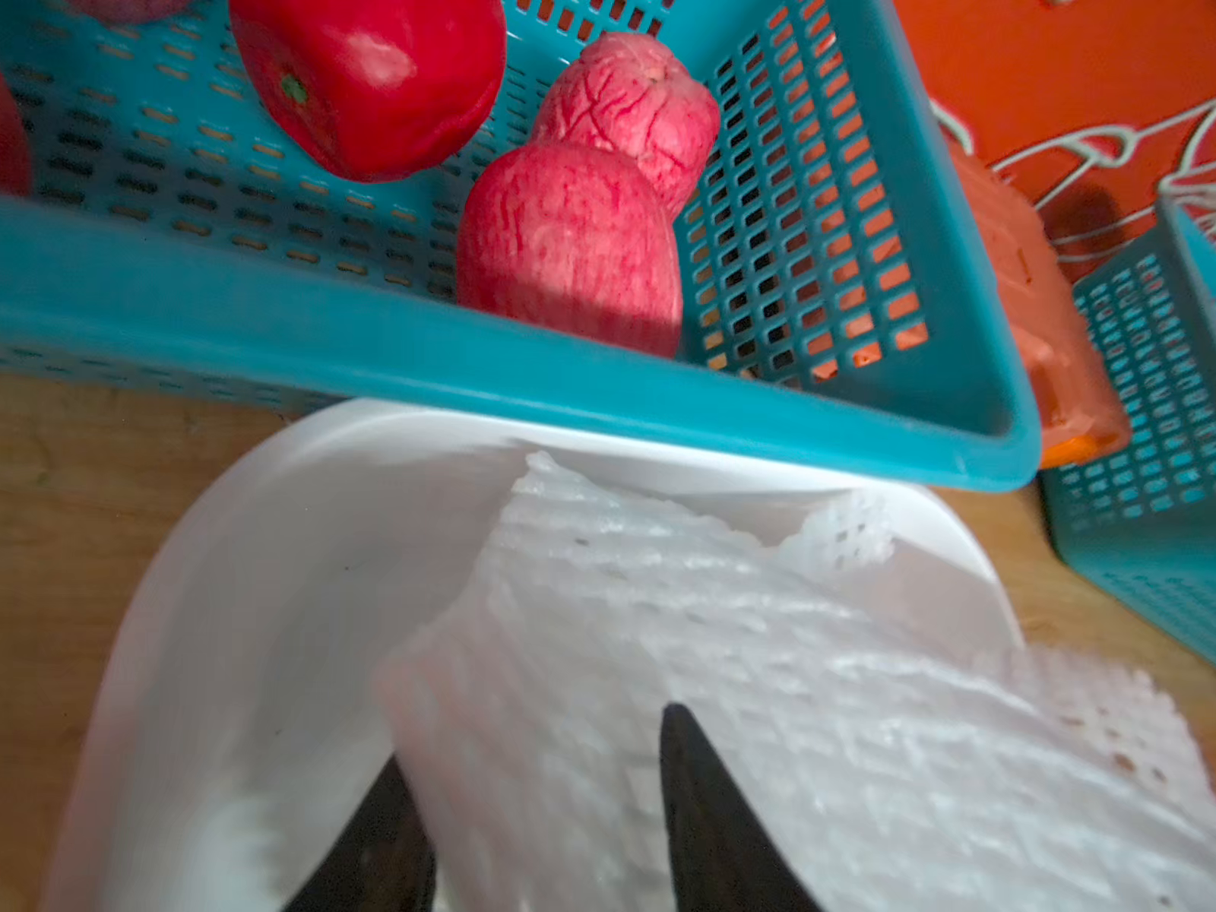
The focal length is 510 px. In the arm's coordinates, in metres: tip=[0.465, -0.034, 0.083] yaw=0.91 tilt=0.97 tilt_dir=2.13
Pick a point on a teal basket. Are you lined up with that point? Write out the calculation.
Teal basket: at (1163, 517)
Going straight down, the gripper lands at: (458, 715)
Error right in the image ≈ 0.378 m
Error up in the image ≈ 0.085 m
Image right, in the arm's axes = (cos(yaw), sin(yaw)) = (cos(0.91), sin(0.91)) = (0.614, 0.790)
Image up, in the arm's axes = (-sin(yaw), cos(yaw)) = (-0.790, 0.614)
Move = error right × image right + error up × image up = 0.378 × (0.614, 0.790) + 0.085 × (-0.790, 0.614) = (0.165, 0.351) m
Goal = tip + move = (0.465, -0.034) + (0.165, 0.351) = (0.630, 0.317) m
Length of the move = √(0.165² + 0.351²) = 0.388 m
Lined up (within 0.02 m)? 0.388 ≥ 0.02, so no
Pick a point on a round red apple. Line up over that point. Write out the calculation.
Round red apple: at (565, 239)
Going straight down, the gripper lands at: (458, 715)
Error right in the image ≈ -0.001 m
Error up in the image ≈ 0.104 m
Image right, in the arm's axes = (cos(yaw), sin(yaw)) = (cos(0.91), sin(0.91)) = (0.614, 0.790)
Image up, in the arm's axes = (-sin(yaw), cos(yaw)) = (-0.790, 0.614)
Move = error right × image right + error up × image up = -0.001 × (0.614, 0.790) + 0.104 × (-0.790, 0.614) = (-0.083, 0.063) m
Goal = tip + move = (0.465, -0.034) + (-0.083, 0.063) = (0.382, 0.029) m
Length of the move = √((-0.083)² + 0.063²) = 0.104 m
Lined up before moving (within 0.02 m)? 0.104 ≥ 0.02, so no
